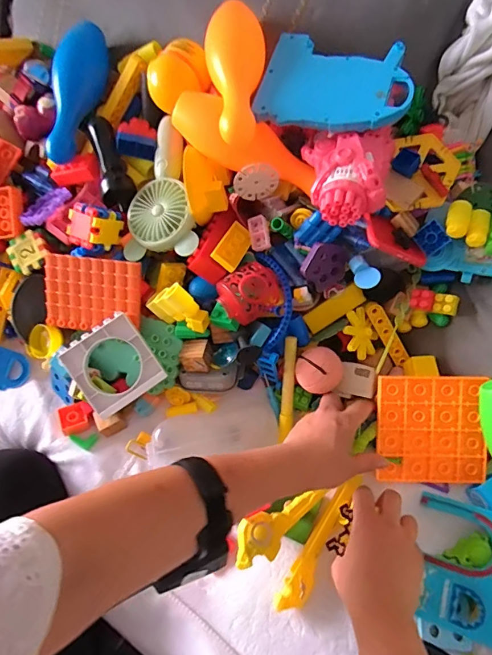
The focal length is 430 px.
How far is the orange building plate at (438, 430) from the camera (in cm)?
50.2
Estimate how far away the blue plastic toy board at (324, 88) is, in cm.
44.0
